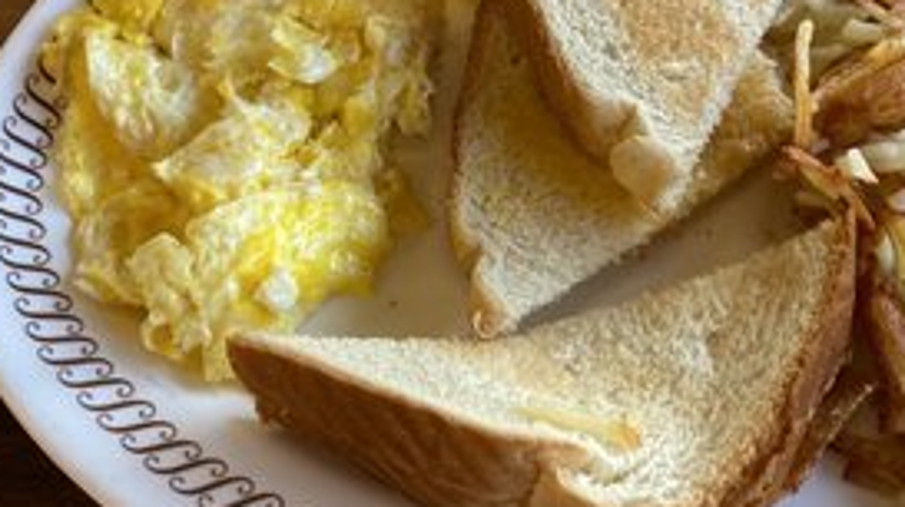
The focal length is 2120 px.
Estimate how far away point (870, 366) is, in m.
0.455
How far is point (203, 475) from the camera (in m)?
0.449
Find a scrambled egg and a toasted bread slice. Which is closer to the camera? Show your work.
Scrambled egg: at (256, 107), depth ≈ 49.4 cm
Toasted bread slice: at (595, 405), depth ≈ 44.8 cm
Comparison: 44.8 < 49.4
Answer: toasted bread slice
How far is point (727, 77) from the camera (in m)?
0.487
